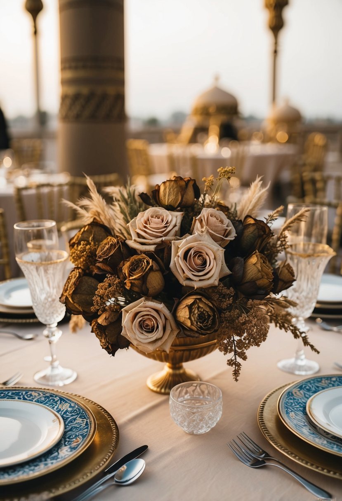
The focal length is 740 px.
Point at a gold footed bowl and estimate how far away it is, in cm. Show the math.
Pixel: (176, 362)
Opposite edges: (147, 385), (214, 334)
Size in pixels = √((214 - 147)² + (385 - 334)²) = 84 px
True size ≈ 13.2 cm
Distance from the camera = focal length · true size / size in pixels = 740 · 13.2 / 84 = 116.3 cm
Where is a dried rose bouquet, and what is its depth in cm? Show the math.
Pixel: (179, 267)
Opposite edges: (70, 257), (293, 277)
Size in pixels = √((293 - 70)² + (277 - 257)²) = 224 px
True size ≈ 32.3 cm
Distance from the camera = focal length · true size / size in pixels = 740 · 32.3 / 224 = 106.7 cm
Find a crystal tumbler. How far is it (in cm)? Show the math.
Pixel: (195, 406)
Opposite edges: (170, 392), (219, 419)
Size in pixels = √((219 - 170)² + (419 - 392)²) = 56 px
True size ≈ 8.0 cm
Distance from the camera = focal length · true size / size in pixels = 740 · 8.0 / 56 = 105.7 cm
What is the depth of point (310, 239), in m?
1.334
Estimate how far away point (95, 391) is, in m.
1.191
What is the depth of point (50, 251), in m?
1.261
